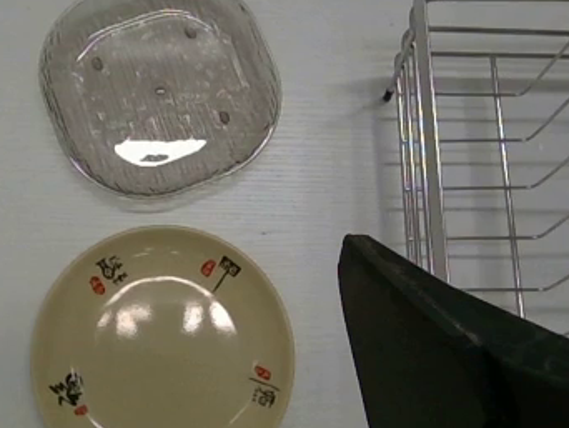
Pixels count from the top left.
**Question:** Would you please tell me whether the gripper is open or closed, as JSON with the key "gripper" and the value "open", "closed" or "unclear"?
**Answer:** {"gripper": "unclear"}

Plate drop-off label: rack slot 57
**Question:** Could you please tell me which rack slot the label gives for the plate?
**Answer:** Rack slot 57

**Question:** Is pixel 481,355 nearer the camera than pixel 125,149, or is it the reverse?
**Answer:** Pixel 481,355 is nearer.

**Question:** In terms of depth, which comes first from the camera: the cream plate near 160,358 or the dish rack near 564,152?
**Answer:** The cream plate is closest.

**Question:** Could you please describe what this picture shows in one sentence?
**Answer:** A clear plastic plate and a cream plate with black and red markings sit on a white surface beside a metal wire rack, with a dark gripper part in the lower right corner.

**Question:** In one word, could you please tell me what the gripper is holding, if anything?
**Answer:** Nothing

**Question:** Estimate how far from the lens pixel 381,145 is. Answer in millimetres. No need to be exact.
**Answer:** 439 mm from the camera.

